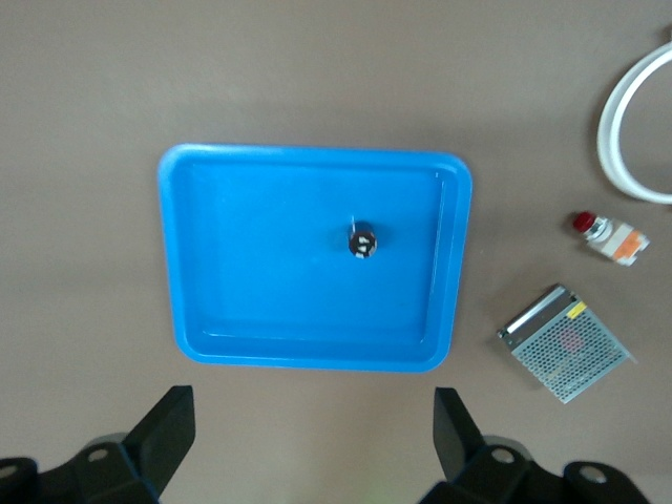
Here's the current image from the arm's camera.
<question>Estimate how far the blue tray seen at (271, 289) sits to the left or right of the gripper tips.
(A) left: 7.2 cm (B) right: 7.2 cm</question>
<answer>(A) left: 7.2 cm</answer>
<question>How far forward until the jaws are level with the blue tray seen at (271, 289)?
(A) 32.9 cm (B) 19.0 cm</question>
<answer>(A) 32.9 cm</answer>
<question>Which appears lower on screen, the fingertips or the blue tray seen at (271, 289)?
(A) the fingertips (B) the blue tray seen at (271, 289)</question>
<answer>(A) the fingertips</answer>
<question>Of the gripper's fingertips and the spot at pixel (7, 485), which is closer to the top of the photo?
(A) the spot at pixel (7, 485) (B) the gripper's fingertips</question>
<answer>(B) the gripper's fingertips</answer>
